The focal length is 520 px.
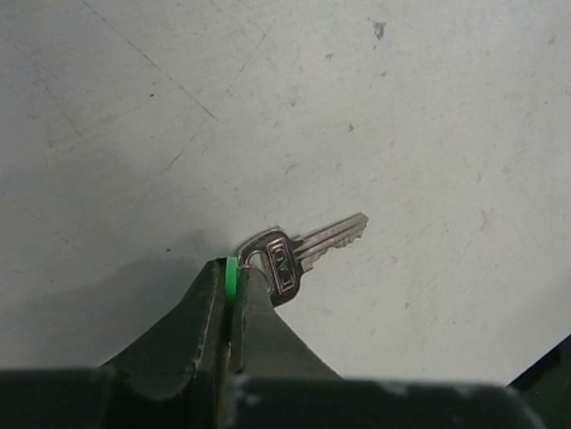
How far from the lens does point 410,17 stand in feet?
0.551

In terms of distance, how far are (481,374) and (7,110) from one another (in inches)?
10.27

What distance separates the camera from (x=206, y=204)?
0.149m

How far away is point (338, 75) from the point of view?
0.159 metres

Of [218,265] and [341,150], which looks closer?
[218,265]

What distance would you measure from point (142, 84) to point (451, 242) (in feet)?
0.491

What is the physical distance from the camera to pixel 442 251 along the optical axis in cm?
22.1

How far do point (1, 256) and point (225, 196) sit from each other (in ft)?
0.203

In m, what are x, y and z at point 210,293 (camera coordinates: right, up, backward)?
(-0.017, -0.018, -0.116)

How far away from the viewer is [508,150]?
0.223 metres

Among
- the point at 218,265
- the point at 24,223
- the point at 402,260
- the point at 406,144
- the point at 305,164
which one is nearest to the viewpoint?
the point at 24,223

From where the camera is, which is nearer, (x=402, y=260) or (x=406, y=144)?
(x=406, y=144)

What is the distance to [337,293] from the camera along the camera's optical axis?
194 mm

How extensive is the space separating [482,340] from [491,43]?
149 millimetres

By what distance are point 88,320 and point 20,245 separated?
3.0cm

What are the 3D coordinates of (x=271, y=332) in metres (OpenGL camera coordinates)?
(-0.003, -0.021, -0.094)

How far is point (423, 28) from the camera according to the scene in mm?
172

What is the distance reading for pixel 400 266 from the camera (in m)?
0.209

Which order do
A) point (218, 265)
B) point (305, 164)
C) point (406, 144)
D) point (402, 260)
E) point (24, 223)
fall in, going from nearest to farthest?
point (24, 223)
point (218, 265)
point (305, 164)
point (406, 144)
point (402, 260)

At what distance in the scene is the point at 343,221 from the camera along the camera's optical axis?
182mm

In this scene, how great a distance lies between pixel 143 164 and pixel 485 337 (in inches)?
8.21

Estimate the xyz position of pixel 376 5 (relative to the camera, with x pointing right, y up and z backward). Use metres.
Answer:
(0.028, 0.063, -0.159)

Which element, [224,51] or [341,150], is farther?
[341,150]
